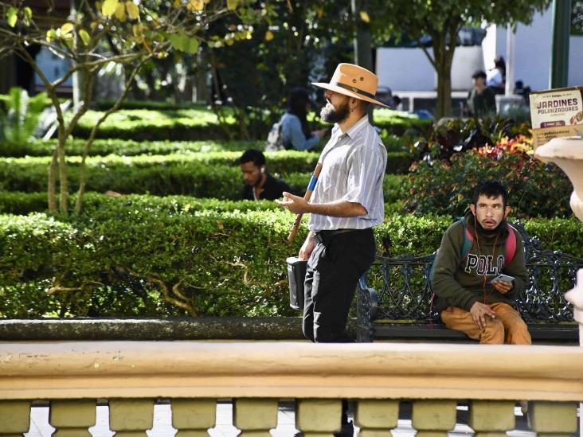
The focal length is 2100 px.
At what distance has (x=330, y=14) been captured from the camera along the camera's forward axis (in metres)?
37.3

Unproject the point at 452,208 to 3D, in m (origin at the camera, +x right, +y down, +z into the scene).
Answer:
(1.24, -0.07, 16.12)

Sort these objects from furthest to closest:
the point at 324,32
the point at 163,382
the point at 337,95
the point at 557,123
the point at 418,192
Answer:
the point at 324,32, the point at 418,192, the point at 557,123, the point at 337,95, the point at 163,382

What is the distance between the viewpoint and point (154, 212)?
625 inches

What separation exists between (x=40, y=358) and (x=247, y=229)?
8200 mm

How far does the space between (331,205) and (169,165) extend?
1621cm

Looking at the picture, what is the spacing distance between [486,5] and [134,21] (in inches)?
348

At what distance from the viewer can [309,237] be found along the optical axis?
11.4 meters

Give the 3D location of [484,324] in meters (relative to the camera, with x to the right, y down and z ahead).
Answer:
(1.07, 0.59, 11.66)

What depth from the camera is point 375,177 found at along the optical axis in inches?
412

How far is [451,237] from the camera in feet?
39.0

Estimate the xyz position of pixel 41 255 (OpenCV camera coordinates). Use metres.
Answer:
(-1.72, 0.25, 14.41)

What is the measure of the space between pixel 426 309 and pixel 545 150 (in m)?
6.08

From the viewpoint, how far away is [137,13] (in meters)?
13.5

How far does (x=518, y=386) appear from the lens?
21.6 ft

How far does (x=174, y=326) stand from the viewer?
13797mm

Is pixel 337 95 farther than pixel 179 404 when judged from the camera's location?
Yes

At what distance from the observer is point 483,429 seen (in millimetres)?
6680

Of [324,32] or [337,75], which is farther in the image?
[324,32]

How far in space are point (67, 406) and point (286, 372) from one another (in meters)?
0.70

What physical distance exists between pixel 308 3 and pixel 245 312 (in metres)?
21.6

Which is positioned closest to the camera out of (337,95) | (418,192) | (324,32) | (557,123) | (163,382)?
(163,382)

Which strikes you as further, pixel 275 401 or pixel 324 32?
pixel 324 32
